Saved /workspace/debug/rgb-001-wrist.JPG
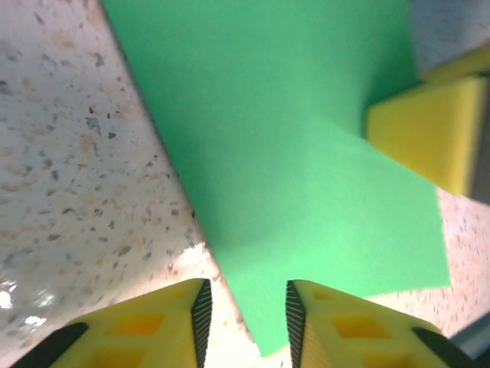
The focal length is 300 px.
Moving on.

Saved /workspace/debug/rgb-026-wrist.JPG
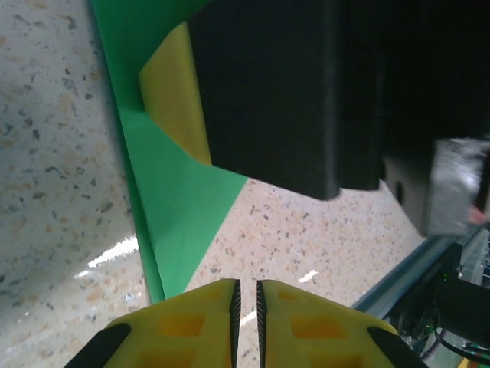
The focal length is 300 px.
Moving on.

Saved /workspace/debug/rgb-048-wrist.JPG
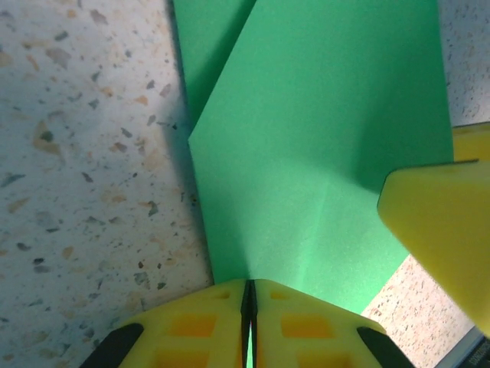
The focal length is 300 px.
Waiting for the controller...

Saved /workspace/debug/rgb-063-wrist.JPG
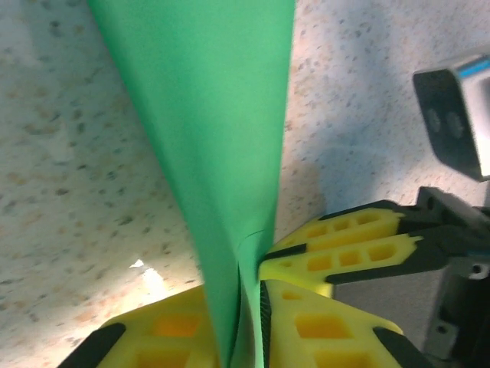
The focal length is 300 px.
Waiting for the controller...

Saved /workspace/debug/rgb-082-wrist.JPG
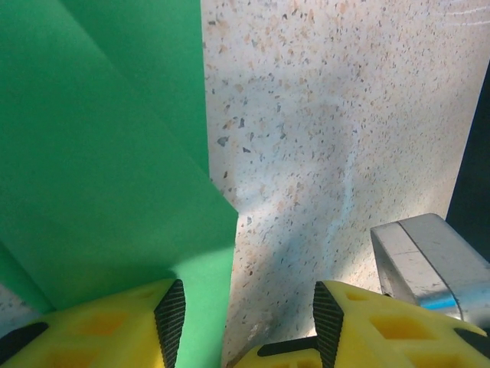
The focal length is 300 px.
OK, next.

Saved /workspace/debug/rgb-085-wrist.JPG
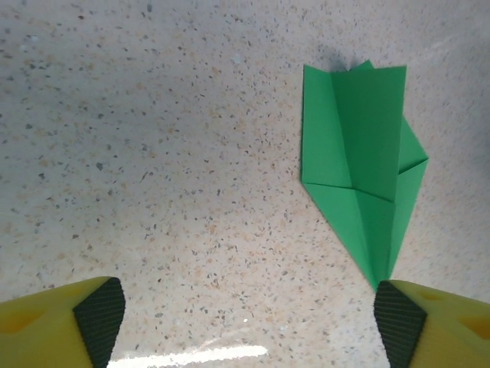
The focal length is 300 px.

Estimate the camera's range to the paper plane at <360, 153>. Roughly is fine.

~24 cm

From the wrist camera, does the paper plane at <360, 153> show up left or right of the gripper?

Right

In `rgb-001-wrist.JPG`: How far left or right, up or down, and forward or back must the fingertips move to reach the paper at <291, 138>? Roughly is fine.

Right: 2 cm, then up: 4 cm, then forward: 4 cm

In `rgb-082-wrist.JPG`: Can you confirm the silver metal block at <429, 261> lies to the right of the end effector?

Yes

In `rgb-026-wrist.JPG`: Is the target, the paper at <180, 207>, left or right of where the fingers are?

Left

